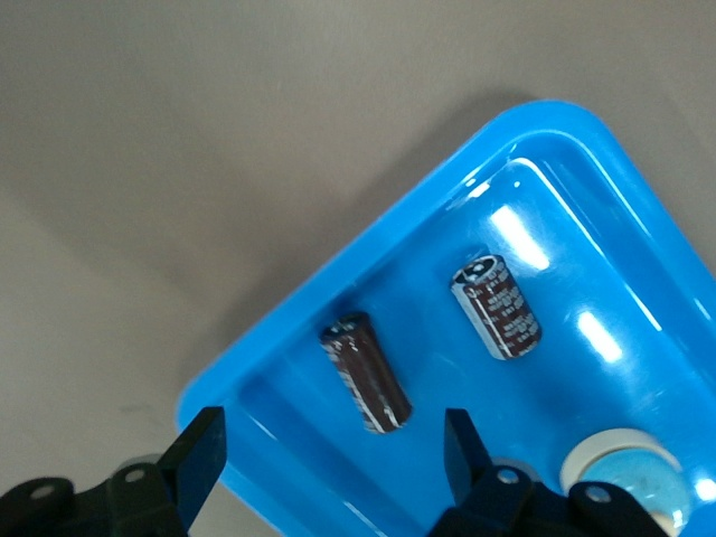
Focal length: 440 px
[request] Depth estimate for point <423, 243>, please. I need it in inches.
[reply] 9.0 inches
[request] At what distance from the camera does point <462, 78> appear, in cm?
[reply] 20.7 centimetres
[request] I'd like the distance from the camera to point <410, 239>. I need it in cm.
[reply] 22.8 centimetres
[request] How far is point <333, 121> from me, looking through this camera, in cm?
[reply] 21.5 centimetres
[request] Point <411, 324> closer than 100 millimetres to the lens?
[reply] nope
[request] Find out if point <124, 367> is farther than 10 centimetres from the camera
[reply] yep
